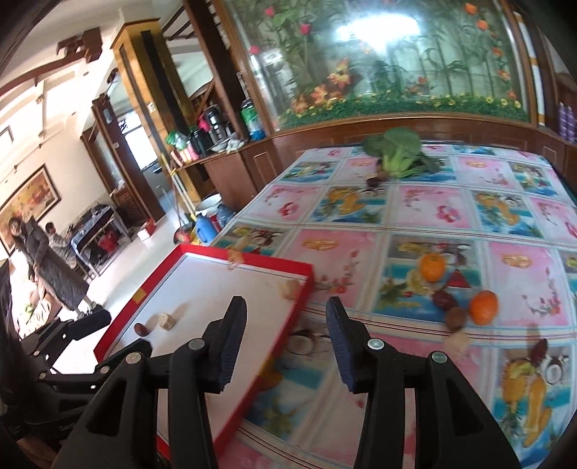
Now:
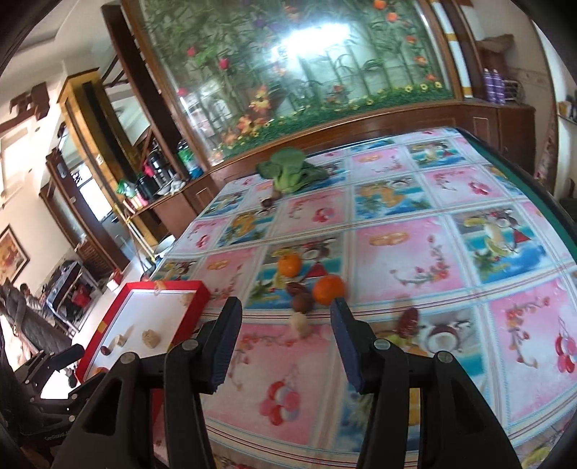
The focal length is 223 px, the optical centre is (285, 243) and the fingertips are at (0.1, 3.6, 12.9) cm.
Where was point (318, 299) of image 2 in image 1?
[476, 316]
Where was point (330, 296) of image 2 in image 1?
[490, 316]
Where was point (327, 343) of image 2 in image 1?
[476, 368]
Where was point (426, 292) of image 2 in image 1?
[547, 323]
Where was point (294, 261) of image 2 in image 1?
[440, 264]
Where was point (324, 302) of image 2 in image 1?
[481, 321]
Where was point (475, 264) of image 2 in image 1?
[574, 305]
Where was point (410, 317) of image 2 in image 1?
[541, 347]
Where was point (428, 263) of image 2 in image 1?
[547, 295]
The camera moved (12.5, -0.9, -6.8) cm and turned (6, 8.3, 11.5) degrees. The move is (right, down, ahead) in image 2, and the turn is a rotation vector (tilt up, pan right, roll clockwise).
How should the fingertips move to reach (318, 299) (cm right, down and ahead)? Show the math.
In image 1: (476, 316)
Lens distortion: too large to triangulate
Depth ≈ 21.7 cm
Right of the camera ≈ 3.3 cm
Down from the camera ≈ 5.6 cm
Offset = (right, down, depth) − fingertips = (3.3, 5.6, 21.7) − (0.1, 3.6, 12.9) = (3.2, 2.0, 8.8) cm
Between the fingers? no
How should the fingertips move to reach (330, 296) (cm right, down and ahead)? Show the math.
In image 1: (490, 316)
Lens distortion: too large to triangulate
Depth ≈ 21.1 cm
Right of the camera ≈ 4.4 cm
Down from the camera ≈ 5.2 cm
Offset = (right, down, depth) − fingertips = (4.4, 5.2, 21.1) − (0.1, 3.6, 12.9) = (4.3, 1.6, 8.2) cm
Between the fingers? no
